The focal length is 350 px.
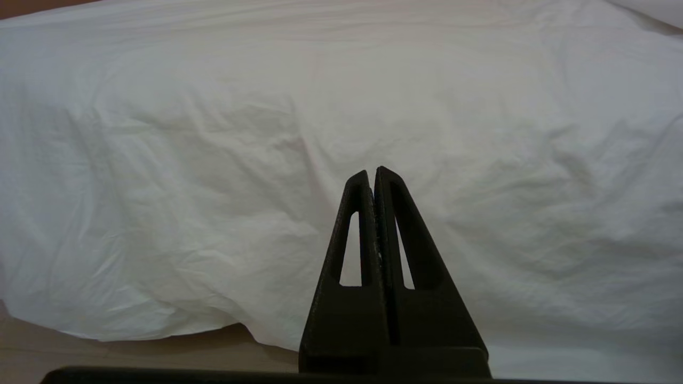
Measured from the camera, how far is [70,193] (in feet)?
1.600

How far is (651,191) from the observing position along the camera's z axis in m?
0.387

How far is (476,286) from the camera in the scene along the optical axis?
0.444 meters

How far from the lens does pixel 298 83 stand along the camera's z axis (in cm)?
44.1

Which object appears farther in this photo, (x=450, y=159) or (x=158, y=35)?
(x=158, y=35)

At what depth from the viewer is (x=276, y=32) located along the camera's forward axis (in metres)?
0.534

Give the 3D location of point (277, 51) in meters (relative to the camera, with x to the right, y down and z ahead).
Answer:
(-0.090, -0.200, 0.480)

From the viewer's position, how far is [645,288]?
428 mm

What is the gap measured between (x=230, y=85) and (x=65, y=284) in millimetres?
390

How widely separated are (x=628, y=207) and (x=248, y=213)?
0.454m

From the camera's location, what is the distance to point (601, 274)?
428 mm

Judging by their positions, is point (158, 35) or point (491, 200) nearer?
point (491, 200)

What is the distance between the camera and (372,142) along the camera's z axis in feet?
1.371

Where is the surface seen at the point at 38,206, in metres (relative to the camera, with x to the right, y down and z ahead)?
(-0.432, 0.015, 0.490)

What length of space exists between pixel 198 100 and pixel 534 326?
53.5 centimetres

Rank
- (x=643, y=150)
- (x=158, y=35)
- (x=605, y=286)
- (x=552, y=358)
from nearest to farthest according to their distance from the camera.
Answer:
(x=643, y=150), (x=605, y=286), (x=552, y=358), (x=158, y=35)

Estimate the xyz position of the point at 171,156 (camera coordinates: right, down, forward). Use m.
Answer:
(-0.223, -0.052, 0.453)

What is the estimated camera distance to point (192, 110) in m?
0.442

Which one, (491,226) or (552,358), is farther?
(552,358)

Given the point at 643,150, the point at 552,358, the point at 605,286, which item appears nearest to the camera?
the point at 643,150

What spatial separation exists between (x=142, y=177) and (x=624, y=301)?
2.109 feet

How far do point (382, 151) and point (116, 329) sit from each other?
51.2cm

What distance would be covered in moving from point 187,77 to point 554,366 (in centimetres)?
65.6
